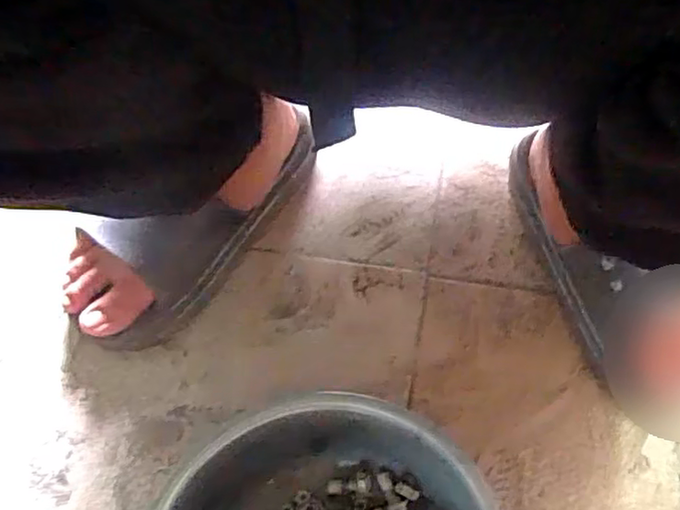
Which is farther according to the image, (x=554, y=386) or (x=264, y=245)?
(x=264, y=245)

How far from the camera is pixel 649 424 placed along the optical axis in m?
0.432

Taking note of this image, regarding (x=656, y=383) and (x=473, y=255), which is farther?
(x=473, y=255)

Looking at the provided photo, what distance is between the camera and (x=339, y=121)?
0.420m

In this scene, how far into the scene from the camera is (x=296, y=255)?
1.843ft

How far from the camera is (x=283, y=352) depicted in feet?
1.721

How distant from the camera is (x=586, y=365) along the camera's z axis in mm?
488

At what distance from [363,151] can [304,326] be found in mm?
183

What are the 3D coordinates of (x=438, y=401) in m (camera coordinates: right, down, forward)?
(0.082, 0.121, 0.491)

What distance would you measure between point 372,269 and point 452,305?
0.078 metres

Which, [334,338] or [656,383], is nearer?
[656,383]

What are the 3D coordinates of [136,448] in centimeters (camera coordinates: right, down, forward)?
(-15.9, 15.6, 49.9)

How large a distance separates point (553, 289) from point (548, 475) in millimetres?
161

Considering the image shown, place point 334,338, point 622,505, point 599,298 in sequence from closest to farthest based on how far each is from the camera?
point 622,505, point 599,298, point 334,338

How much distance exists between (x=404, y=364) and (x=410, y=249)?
108 mm

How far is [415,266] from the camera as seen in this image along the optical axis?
0.550m

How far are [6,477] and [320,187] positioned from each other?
0.351 metres

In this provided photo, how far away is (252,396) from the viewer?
0.509 meters

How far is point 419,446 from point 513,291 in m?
0.171

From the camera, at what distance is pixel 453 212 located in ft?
1.882

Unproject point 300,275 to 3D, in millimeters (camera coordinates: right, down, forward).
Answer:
(-32, 20, 555)

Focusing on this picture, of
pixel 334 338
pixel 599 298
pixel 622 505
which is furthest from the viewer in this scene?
pixel 334 338

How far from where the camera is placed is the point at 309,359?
52.1 centimetres
